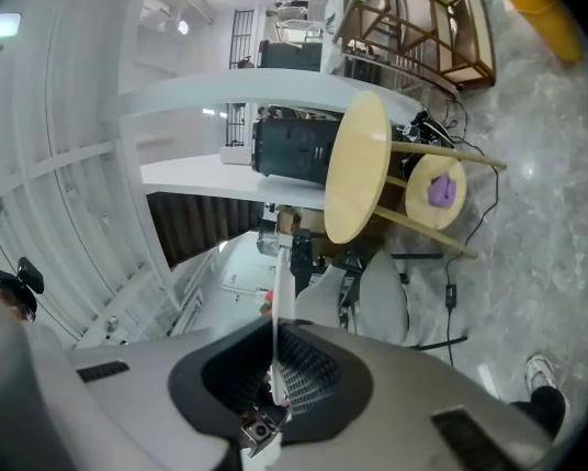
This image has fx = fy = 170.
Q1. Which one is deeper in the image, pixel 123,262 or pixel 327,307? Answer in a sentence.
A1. Pixel 123,262, it's more distant.

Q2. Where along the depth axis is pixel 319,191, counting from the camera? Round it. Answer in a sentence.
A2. Its depth is about 1.7 metres.

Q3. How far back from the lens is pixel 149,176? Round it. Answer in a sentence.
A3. It's 1.6 metres away.

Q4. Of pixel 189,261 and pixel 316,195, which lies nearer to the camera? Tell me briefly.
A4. Pixel 316,195, it seems.

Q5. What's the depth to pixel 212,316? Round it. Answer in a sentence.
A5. It's 2.9 metres away.

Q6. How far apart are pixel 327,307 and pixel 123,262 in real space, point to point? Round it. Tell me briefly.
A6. roughly 2.3 metres

